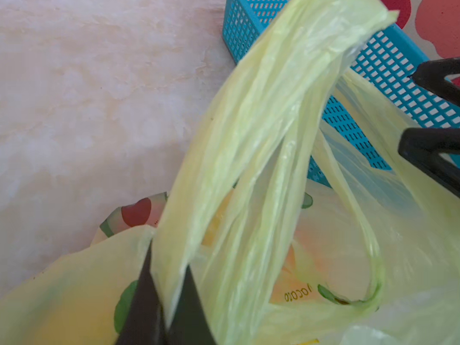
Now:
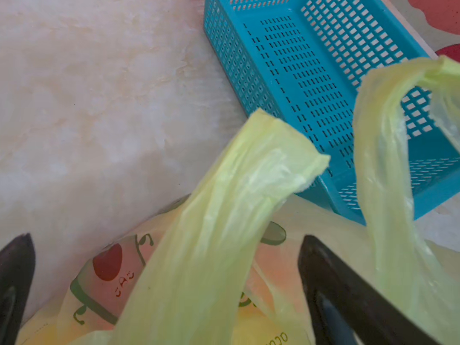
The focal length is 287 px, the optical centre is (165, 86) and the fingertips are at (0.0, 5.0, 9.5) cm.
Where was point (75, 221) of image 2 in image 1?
[96, 190]
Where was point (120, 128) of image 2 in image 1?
[142, 112]
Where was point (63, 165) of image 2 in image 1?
[88, 139]
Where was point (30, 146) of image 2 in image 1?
[58, 118]
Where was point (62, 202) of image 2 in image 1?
[84, 172]
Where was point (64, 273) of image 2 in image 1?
[84, 234]
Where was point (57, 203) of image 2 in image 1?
[80, 172]
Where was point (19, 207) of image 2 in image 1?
[45, 172]
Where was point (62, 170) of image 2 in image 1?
[87, 143]
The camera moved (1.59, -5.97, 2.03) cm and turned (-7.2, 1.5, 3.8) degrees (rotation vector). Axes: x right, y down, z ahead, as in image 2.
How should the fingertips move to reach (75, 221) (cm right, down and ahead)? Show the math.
Match in image 1: (96, 190)
Lens distortion: small
With the camera's turn undone = (96, 190) rotated by (7.2, -1.5, -3.8) degrees = (96, 156)
Parallax in y = 156 - 221 = -65 px
Pixels from centre = 156 - 86 = 70 px
Depth = (focal length · move down - pixels from centre · move ahead) / parallax = (287 · (-5.97) - 70 · 2.03) / (-65) = (-1713.39 - 142.1) / (-65) = -1855.49 / (-65) = 28.5 cm
Right of the camera ≈ -9.0 cm
Down from the camera ≈ 12.6 cm
From the fingertips = (right, down, depth) - fingertips = (-9.0, 12.6, 28.5) - (0.0, 5.0, 9.5) = (-9.0, 7.6, 19.0) cm
Would closing now pinch that exact spot? no
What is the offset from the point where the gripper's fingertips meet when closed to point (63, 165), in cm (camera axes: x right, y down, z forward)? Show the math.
Match in image 1: (88, 139)
Lens distortion: small
With the camera's turn undone = (88, 139) rotated by (7.2, -1.5, -3.8) degrees = (84, 108)
Parallax in y = 108 - 165 = -57 px
Pixels from centre = 108 - 86 = 22 px
Depth = (focal length · move down - pixels from centre · move ahead) / parallax = (287 · (-5.97) - 22 · 2.03) / (-57) = (-1713.39 - 44.66) / (-57) = -1758.05 / (-57) = 30.8 cm
Right of the camera ≈ -10.9 cm
Down from the camera ≈ 7.9 cm
From the fingertips = (right, down, depth) - fingertips = (-10.9, 7.9, 30.8) - (0.0, 5.0, 9.5) = (-10.9, 2.9, 21.3) cm
Would closing now pinch that exact spot? no
